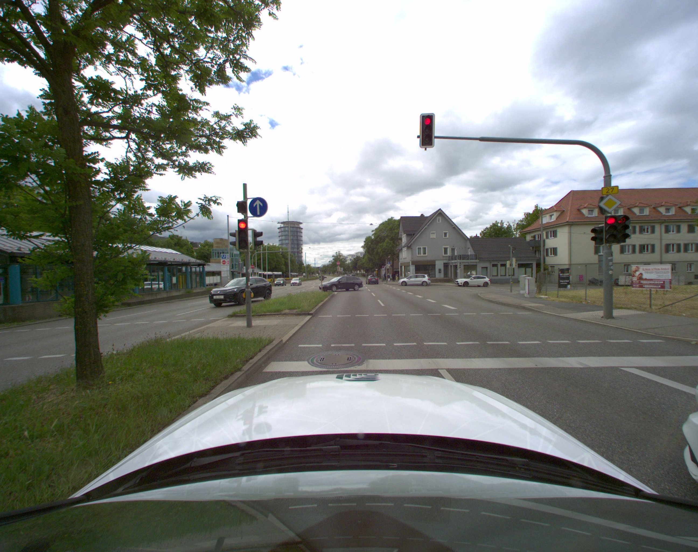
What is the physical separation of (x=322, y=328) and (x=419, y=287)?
24.6 m

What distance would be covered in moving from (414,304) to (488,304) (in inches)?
146

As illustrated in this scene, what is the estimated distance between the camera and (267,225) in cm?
795

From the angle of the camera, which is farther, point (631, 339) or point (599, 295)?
point (599, 295)

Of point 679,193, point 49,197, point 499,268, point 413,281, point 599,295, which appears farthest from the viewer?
point 679,193

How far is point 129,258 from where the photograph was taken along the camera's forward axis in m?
3.40

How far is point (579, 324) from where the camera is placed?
25.5 ft

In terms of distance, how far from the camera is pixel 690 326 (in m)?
6.76

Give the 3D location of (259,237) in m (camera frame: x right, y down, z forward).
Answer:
(-2.84, -1.11, 7.86)

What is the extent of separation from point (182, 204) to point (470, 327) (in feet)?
24.1

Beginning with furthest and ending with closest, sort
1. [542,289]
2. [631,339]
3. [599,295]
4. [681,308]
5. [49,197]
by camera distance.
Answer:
1. [542,289]
2. [599,295]
3. [681,308]
4. [631,339]
5. [49,197]

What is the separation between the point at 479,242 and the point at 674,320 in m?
36.9

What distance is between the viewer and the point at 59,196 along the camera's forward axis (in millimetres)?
3129

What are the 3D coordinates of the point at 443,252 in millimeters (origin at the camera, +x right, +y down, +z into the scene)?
(15024, -3676, 43661)

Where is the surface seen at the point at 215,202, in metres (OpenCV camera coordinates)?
(-2.00, -1.02, 3.76)

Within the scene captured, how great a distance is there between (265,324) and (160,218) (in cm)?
533

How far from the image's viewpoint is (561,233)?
41.0 m

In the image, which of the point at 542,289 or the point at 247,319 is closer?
the point at 247,319

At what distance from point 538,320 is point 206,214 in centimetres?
953

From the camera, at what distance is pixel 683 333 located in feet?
20.5

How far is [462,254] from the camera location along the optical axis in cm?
4363

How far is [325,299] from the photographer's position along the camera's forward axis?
588 inches

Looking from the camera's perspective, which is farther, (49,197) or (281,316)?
(281,316)
